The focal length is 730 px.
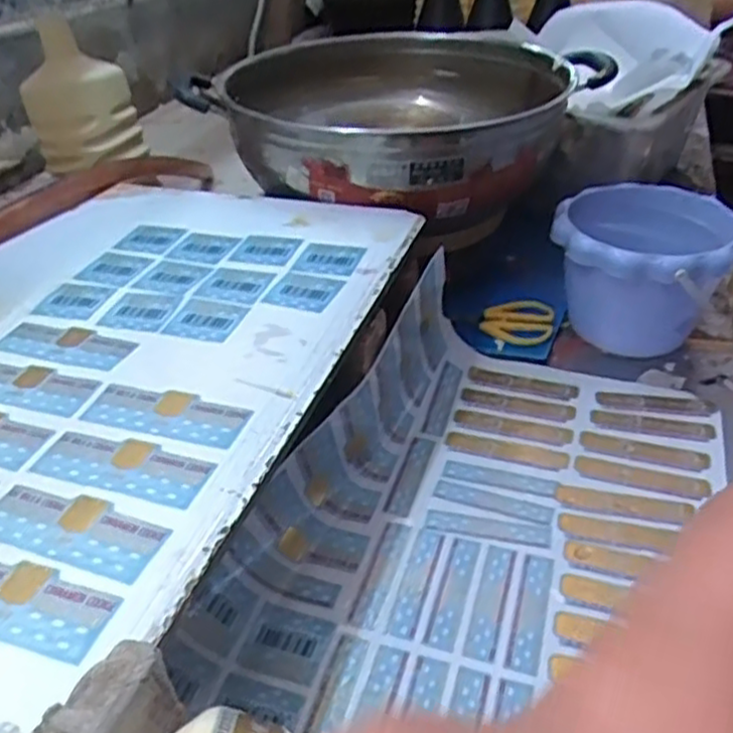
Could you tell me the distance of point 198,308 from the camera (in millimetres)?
494

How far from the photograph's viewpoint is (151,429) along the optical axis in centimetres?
40.0

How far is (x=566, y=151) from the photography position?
836 mm

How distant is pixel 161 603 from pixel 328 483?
0.688 ft

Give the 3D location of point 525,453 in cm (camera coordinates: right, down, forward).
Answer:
(12.0, 6.6, 55.7)

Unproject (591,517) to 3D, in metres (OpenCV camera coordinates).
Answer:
(0.155, 0.103, 0.504)

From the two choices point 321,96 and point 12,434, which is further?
point 321,96

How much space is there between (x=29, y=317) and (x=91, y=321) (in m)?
0.05

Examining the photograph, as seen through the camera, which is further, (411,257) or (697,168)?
(697,168)

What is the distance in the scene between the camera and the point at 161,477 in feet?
1.21

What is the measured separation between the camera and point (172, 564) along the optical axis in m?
0.33

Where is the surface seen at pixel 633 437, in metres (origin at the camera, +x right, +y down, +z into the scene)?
(0.208, 0.055, 0.571)

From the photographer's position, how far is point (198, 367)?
44.1cm

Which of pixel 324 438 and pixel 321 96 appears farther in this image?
pixel 321 96

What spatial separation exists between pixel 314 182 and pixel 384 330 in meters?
0.17

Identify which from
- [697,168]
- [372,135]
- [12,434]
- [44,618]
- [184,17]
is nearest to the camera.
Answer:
[44,618]

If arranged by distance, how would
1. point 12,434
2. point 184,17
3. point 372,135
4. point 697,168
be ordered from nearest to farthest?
1. point 12,434
2. point 372,135
3. point 697,168
4. point 184,17

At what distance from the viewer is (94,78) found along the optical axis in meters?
0.67

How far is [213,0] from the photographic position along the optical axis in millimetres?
1301

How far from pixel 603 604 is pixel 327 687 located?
17.3cm

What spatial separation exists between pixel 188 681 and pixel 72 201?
43.0 centimetres

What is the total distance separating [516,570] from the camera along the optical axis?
18.51 inches

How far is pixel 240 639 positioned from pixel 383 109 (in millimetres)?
563
